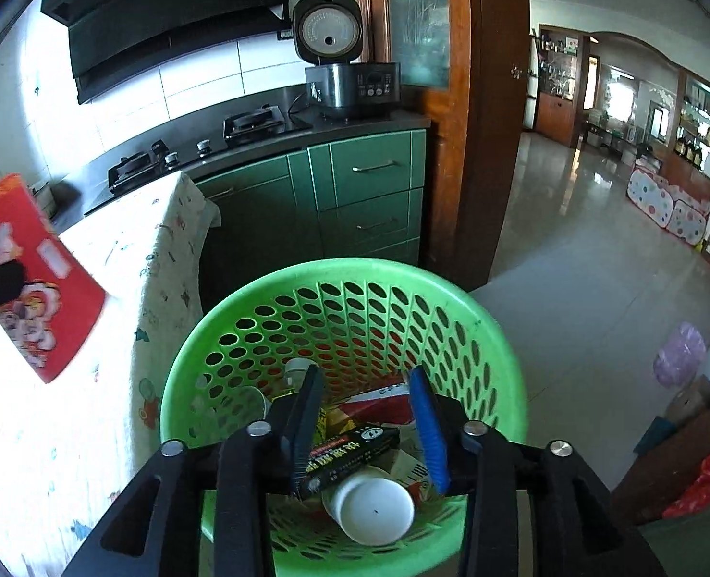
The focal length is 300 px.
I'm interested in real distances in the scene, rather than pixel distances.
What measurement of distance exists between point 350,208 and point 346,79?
0.409m

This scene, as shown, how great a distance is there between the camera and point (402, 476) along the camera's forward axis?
9.67 inches

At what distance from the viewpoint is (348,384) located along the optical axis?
0.371m

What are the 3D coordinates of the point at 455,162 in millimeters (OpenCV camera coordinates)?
(316, -404, 840)

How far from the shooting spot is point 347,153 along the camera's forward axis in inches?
30.93

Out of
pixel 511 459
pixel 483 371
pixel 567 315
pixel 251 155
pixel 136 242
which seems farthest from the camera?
pixel 567 315

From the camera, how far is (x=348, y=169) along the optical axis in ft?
2.692

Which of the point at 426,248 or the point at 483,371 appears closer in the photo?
the point at 483,371

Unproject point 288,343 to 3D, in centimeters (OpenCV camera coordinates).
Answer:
(-7.2, 5.9, 31.3)

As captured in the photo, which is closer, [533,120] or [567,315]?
[567,315]

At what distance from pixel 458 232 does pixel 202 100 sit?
1.140m

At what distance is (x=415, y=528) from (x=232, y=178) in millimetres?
799

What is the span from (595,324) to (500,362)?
55.08 inches

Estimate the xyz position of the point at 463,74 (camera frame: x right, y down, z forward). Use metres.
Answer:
(0.301, -0.610, 0.634)

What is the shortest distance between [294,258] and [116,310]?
71.8 centimetres

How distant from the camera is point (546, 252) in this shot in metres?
1.498

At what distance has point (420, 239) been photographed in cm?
116.9

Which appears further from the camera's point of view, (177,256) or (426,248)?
(426,248)

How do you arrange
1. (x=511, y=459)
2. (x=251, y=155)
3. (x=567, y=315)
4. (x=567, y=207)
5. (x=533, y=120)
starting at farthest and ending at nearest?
(x=533, y=120) > (x=567, y=207) > (x=567, y=315) > (x=251, y=155) > (x=511, y=459)

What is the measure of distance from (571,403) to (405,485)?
1002 millimetres

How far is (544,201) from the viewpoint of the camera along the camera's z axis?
1978 mm

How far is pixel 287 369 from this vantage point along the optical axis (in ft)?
1.010

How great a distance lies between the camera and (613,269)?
135.4 centimetres
